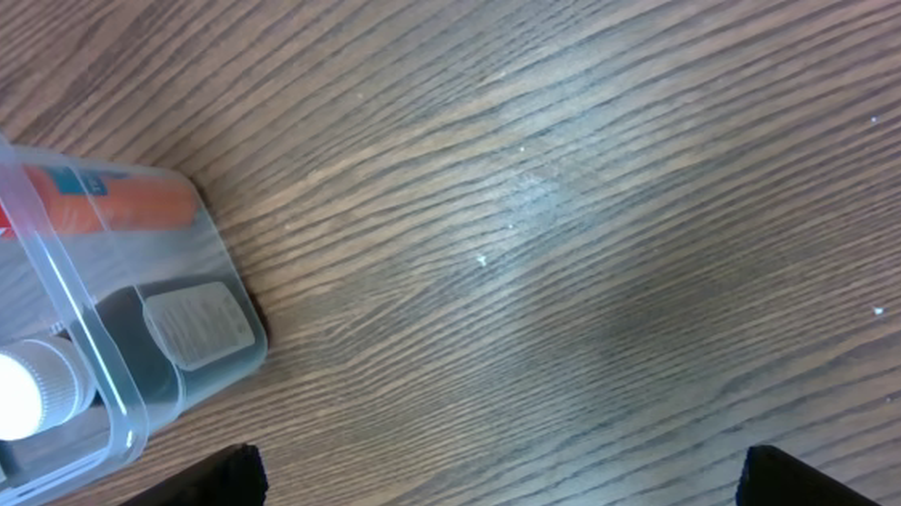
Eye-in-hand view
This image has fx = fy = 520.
distance from fingertips to the container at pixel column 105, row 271	0.179 m.
